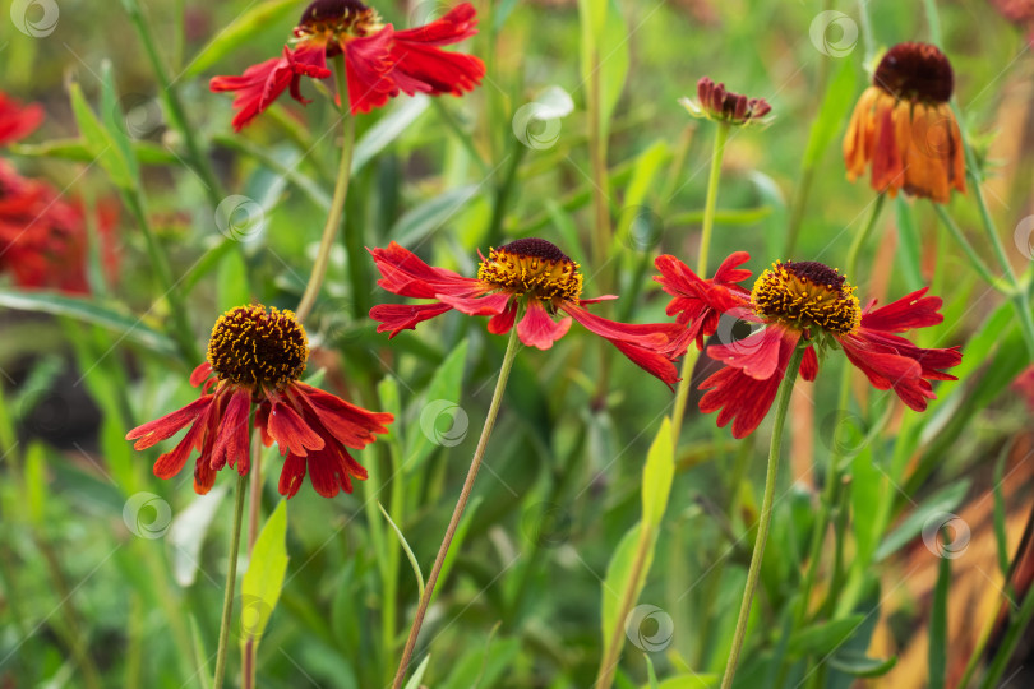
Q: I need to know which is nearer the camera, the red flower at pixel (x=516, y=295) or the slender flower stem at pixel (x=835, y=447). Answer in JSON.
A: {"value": "red flower"}
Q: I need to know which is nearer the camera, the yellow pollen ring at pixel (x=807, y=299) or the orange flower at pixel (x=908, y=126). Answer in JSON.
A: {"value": "yellow pollen ring"}
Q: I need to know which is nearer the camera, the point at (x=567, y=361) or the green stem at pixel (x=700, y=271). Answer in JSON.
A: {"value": "green stem at pixel (x=700, y=271)"}
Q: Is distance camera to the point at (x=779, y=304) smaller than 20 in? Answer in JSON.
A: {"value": true}
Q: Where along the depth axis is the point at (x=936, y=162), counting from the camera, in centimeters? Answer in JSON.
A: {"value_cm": 29.2}
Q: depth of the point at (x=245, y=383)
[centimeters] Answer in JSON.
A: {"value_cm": 23.7}
